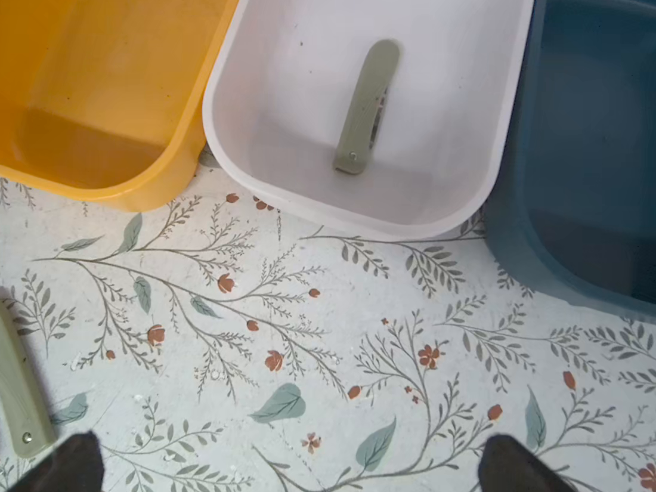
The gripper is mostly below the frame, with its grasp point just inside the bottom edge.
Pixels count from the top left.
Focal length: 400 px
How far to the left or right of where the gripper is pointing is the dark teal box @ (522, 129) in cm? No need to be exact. Right 12 centimetres
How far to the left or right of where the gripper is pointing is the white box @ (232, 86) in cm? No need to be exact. Left 4 centimetres
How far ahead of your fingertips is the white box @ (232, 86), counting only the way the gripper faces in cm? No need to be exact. Around 20 centimetres
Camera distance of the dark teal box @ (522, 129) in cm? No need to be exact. Around 21 centimetres
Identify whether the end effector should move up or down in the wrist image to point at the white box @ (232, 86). Up
